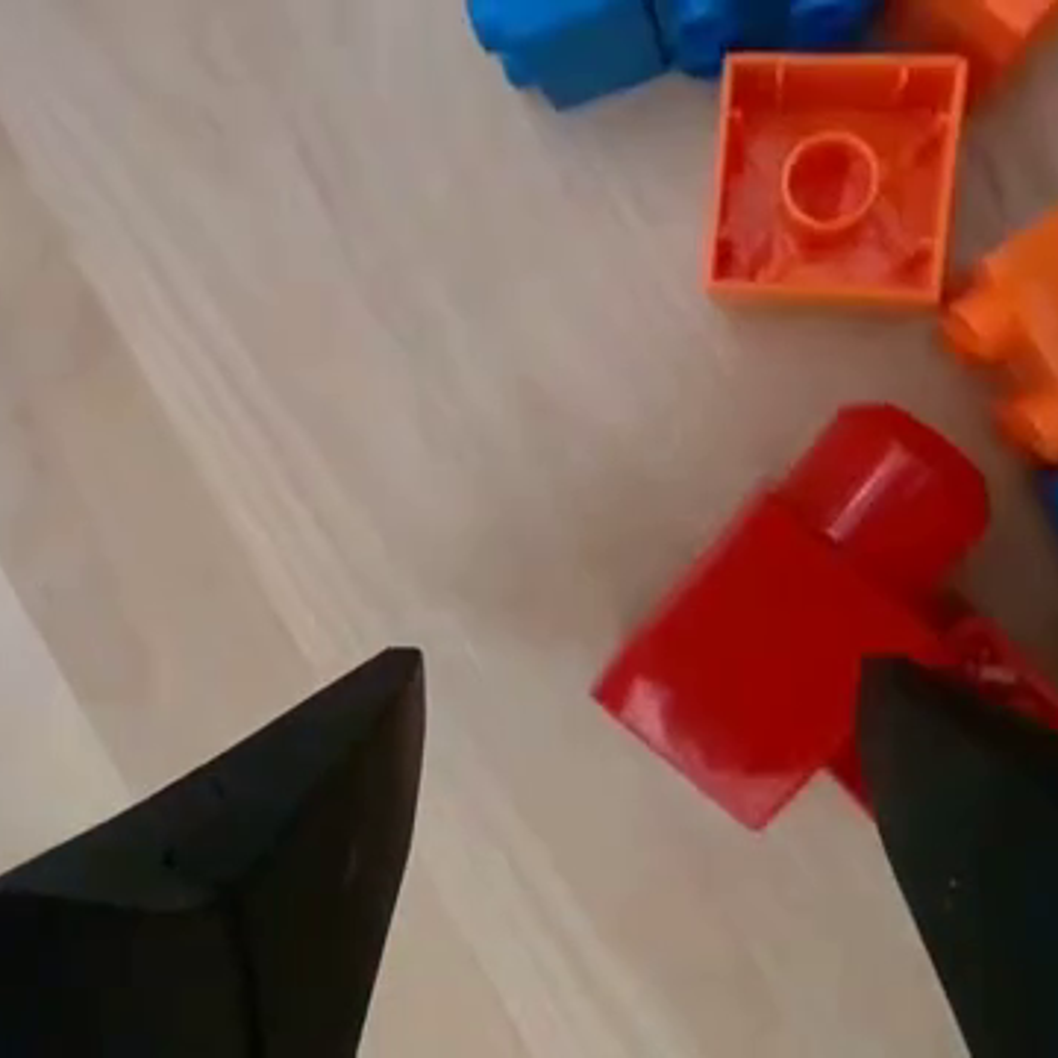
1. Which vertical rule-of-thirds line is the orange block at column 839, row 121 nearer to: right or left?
Right
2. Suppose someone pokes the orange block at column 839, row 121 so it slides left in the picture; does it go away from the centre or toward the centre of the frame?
Toward the centre
